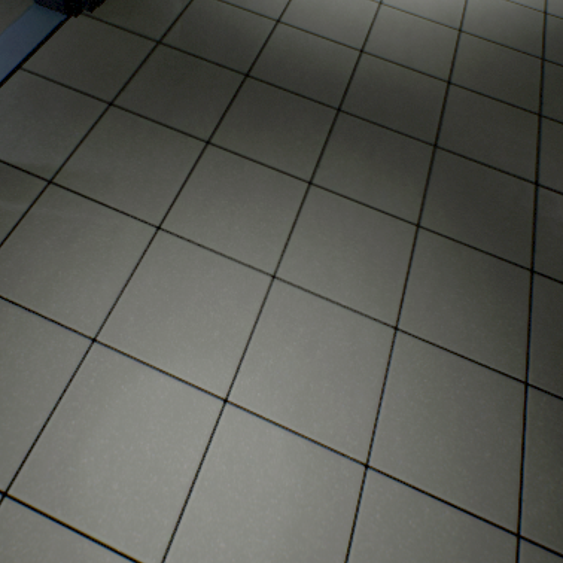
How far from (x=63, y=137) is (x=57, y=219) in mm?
421

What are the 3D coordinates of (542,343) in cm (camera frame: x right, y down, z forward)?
(100, 22, 205)

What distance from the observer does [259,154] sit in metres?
2.13

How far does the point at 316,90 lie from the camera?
2368mm

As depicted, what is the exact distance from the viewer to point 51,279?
170cm

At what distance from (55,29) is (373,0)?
1.88 metres

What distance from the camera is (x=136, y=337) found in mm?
1690

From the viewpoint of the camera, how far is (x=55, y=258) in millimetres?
1729

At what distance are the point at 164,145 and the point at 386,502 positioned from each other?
159cm

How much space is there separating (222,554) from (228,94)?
6.09 ft

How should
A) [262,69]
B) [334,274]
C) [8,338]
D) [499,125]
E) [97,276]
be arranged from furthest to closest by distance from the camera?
[499,125] > [262,69] > [334,274] > [97,276] > [8,338]

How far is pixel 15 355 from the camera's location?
1575mm

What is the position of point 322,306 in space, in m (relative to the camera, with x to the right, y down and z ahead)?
(0.15, 0.08, 1.90)

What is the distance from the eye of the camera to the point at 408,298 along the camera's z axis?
1995mm

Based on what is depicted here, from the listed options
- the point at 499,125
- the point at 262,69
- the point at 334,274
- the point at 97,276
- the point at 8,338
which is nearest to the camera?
the point at 8,338

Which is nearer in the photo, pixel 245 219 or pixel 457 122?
pixel 245 219

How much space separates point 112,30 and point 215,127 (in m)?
0.83

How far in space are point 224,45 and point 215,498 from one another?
2.08 m

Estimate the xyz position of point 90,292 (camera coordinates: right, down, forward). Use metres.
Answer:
(-0.71, 0.04, 1.71)

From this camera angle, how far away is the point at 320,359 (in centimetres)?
181

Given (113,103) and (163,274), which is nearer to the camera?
(163,274)

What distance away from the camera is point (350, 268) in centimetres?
199
